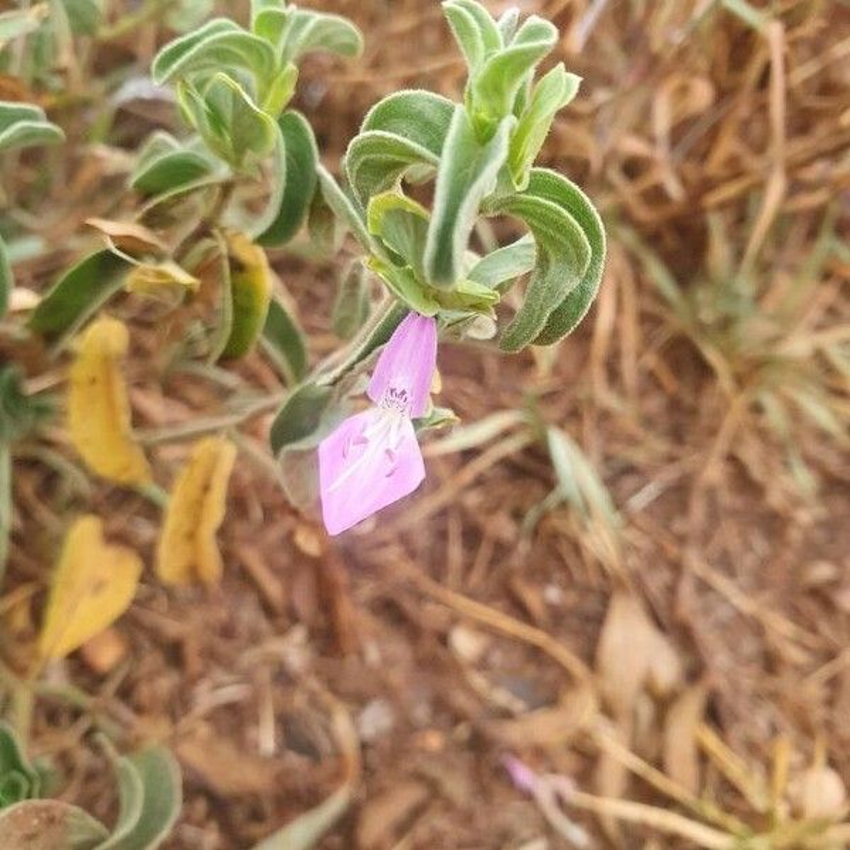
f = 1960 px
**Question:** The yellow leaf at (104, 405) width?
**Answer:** 1.0 cm

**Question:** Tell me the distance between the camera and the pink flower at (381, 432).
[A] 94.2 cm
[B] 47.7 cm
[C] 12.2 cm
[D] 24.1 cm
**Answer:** D

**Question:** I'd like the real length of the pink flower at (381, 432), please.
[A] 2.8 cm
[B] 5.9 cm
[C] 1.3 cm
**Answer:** A

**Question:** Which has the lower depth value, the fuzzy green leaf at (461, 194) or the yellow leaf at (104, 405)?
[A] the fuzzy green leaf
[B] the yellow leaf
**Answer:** A

